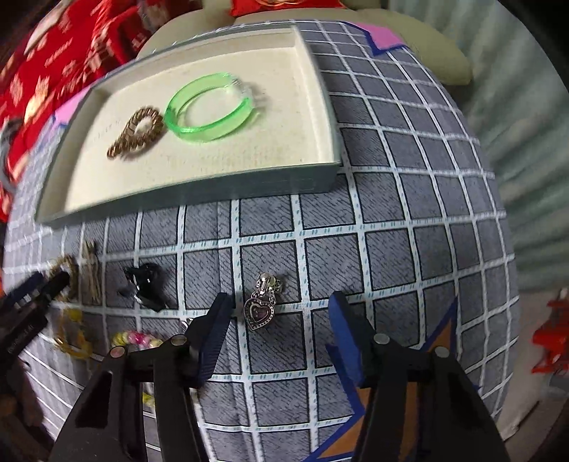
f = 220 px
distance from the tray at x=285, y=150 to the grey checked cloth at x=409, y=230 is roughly ten centimetres
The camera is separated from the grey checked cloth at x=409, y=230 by thirteen centimetres.
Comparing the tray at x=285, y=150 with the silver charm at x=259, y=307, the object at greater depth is the tray.
